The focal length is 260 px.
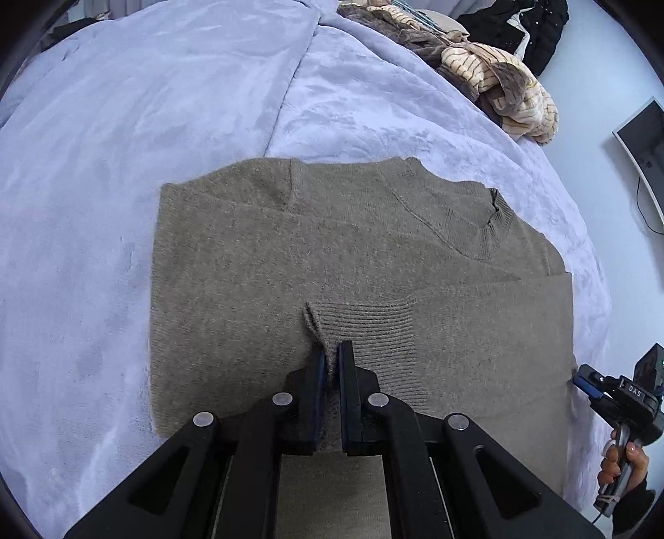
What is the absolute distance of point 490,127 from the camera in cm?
30.8

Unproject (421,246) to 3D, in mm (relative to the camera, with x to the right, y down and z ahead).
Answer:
(63, -26, 176)

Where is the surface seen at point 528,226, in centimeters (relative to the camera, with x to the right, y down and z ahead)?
(24.9, -7.0, 25.1)

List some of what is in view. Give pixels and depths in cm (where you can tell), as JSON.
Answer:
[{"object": "wall screen", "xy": [643, 149]}, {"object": "olive-green knit sweater", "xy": [332, 248], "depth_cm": 15.7}, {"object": "dark jacket", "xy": [523, 29]}, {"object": "bed", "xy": [124, 145]}]

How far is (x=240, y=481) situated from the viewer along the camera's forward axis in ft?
0.14

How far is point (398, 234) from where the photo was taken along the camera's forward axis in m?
0.17

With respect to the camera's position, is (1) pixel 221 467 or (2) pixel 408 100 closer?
(1) pixel 221 467

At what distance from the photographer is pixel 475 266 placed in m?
0.20

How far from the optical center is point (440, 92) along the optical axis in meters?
0.28

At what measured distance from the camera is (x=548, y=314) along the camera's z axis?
0.22 meters

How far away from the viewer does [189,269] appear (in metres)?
0.12

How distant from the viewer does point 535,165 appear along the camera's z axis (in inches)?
15.17

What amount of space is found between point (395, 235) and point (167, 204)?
0.497 ft

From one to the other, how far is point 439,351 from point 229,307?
0.14 m

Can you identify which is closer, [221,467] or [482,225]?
[221,467]

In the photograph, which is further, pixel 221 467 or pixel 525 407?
pixel 525 407

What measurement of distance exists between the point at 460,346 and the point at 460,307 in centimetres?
3.1

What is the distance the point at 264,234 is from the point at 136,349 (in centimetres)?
10.7
